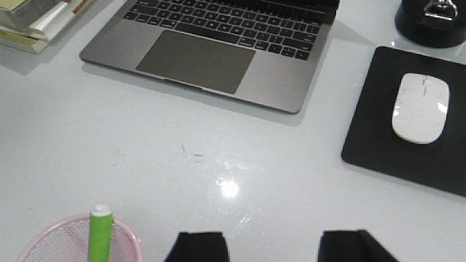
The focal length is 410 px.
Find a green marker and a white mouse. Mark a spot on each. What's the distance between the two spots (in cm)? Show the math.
Green marker: pixel (101, 229), depth ≈ 29.3 cm
White mouse: pixel (422, 101), depth ≈ 48.0 cm
Offset in the image plane ≈ 32.1 cm
Depth offset = 48.0 - 29.3 = 18.7 cm
Straight-line distance = sqrt(offset in the image plane^2 + depth offset^2) = sqrt(32.1^2 + 18.7^2) = 37.1 cm
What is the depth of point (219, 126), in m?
0.49
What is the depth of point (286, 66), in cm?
53.4
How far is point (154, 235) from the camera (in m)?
0.41
